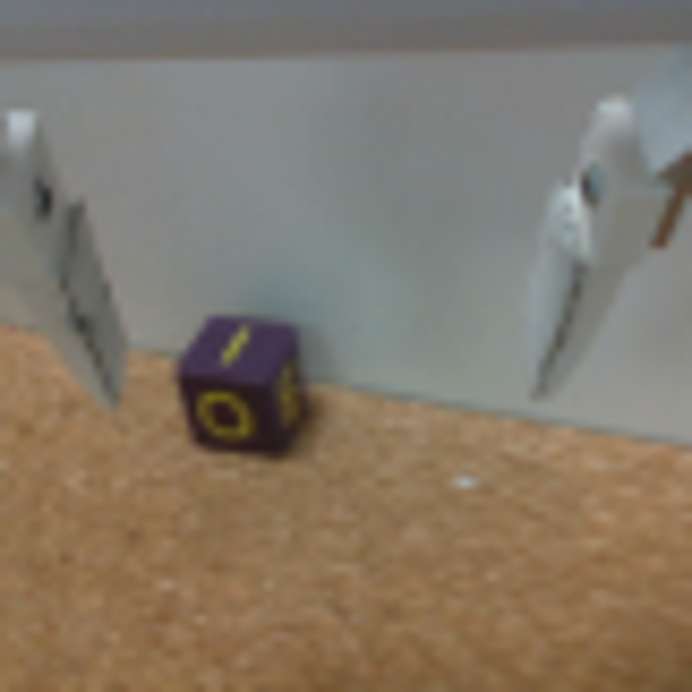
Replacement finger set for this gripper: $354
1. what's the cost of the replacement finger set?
The replacement finger set costs $354.
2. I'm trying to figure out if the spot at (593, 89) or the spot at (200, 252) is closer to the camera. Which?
the spot at (593, 89)
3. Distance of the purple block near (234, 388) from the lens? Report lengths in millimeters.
311 mm
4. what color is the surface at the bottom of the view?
It's a tan-brown color with a speckled look.
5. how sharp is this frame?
It's blurry and looks low-res, with soft edges throughout.
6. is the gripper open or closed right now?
The gripper is open, with its two fingers spread wide apart.
